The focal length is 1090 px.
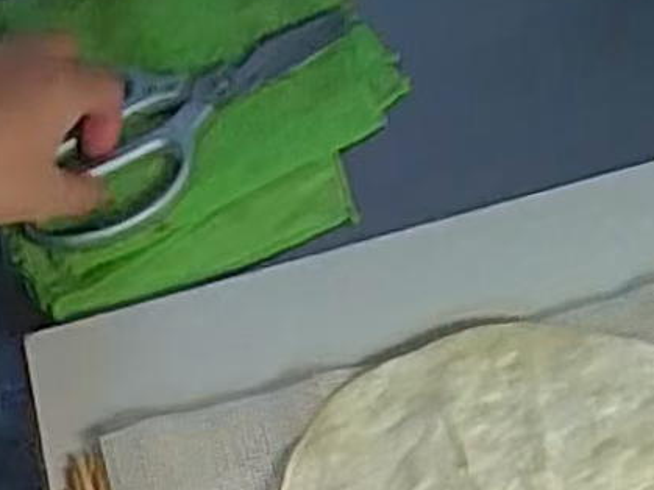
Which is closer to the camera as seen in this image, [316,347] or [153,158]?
[316,347]

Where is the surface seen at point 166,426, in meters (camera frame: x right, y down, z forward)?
(-0.074, 0.084, 0.507)

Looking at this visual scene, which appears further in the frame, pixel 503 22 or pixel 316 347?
pixel 503 22

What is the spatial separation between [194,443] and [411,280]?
0.129 metres

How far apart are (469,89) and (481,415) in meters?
0.395

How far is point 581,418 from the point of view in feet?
1.601

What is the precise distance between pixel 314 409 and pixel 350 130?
166 millimetres

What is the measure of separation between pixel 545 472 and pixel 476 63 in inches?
16.24

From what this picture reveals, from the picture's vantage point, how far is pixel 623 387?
49.2 cm

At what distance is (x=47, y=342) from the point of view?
0.533 metres

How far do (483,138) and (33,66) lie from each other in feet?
1.388

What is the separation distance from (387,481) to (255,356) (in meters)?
0.092

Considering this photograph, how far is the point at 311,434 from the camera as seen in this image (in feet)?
1.605

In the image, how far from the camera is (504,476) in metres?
0.475

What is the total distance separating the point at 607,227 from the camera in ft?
1.763

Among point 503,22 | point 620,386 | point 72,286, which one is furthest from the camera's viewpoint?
point 503,22

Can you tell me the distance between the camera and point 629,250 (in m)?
0.530

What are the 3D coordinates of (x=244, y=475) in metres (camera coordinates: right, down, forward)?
(-0.036, 0.102, 0.484)

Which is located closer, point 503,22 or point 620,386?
point 620,386

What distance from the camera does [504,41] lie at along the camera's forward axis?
0.802m

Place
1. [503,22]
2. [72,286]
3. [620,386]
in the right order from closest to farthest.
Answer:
[620,386] → [72,286] → [503,22]

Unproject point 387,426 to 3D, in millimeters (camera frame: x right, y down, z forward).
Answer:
(28, 83, 493)

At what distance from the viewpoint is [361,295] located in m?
0.530
